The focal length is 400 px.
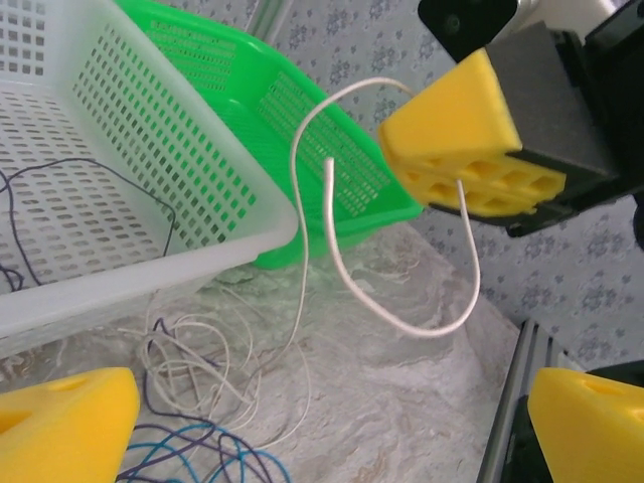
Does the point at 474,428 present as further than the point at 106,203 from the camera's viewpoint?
Yes

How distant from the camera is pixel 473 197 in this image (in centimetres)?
14.4

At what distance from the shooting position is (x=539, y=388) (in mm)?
90

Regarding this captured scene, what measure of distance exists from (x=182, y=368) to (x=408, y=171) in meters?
0.222

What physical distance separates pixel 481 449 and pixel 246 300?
26.7 cm

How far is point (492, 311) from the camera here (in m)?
0.598

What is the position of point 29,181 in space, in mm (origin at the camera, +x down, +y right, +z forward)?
(-47, -232, 305)

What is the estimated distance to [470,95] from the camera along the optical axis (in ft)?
0.388

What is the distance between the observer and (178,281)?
194 millimetres

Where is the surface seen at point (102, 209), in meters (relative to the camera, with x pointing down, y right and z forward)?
(-0.027, -0.186, 0.324)

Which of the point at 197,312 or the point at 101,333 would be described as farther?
the point at 197,312

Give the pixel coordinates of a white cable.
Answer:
(431,332)

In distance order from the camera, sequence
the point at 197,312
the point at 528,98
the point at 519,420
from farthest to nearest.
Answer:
the point at 519,420
the point at 197,312
the point at 528,98

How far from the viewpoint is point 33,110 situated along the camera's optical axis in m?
0.361

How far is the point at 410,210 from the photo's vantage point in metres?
0.436

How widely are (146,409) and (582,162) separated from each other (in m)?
0.261

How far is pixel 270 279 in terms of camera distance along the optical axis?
385 mm

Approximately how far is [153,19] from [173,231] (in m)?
0.287

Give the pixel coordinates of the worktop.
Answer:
[423, 403]
